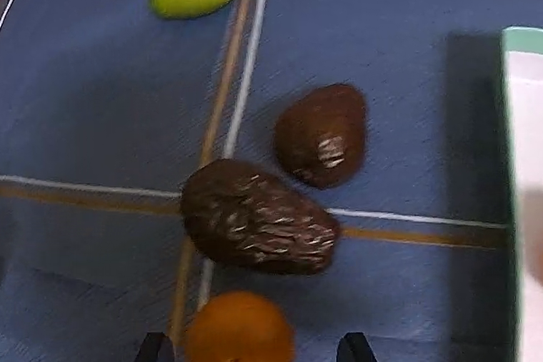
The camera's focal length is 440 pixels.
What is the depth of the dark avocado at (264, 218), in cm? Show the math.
True size ≈ 5.5 cm
Edges: (180, 203), (339, 232)
Size in the image = sqrt((339 - 180)^2 + (232 - 203)^2) = 162 px
Depth = focal length * true size / size in the image = 440 * 5.5 / 162 = 14.9 cm
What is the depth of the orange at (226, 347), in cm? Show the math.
True size ≈ 3.5 cm
Edges: (184, 347), (294, 347)
Size in the image = 294 - 184 = 110 px
Depth = focal length * true size / size in the image = 440 * 3.5 / 110 = 14.0 cm
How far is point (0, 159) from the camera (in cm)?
21.2
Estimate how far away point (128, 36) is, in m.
0.218
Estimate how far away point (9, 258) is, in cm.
19.0
